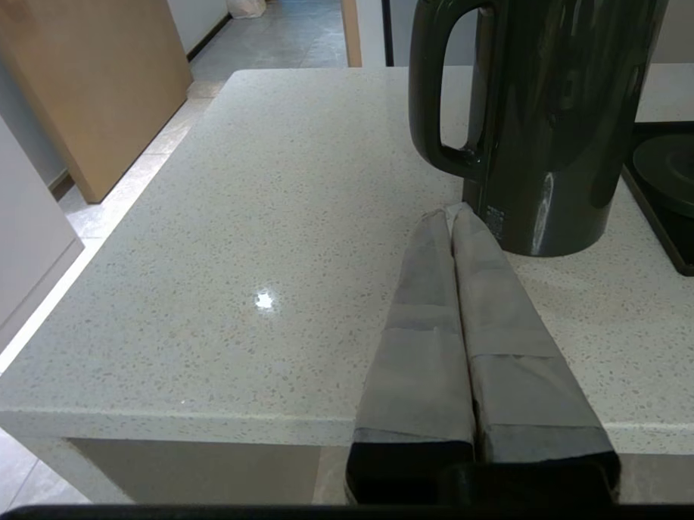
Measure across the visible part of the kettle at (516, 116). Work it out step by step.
Actual size ≈ 17.2 cm
Edge pixels: (409, 116), (636, 116)
Size in the image = 636 - 409 = 227 px
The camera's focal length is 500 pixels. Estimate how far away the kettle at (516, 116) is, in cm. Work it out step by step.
Depth = focal length · actual size / size in the image = 500 · 17.2 / 227 = 37.9 cm
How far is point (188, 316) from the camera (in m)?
0.42
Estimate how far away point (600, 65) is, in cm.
33.6
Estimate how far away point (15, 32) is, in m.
1.77
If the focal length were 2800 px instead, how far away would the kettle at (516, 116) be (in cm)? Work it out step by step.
Depth = focal length · actual size / size in the image = 2800 · 17.2 / 227 = 212.2 cm
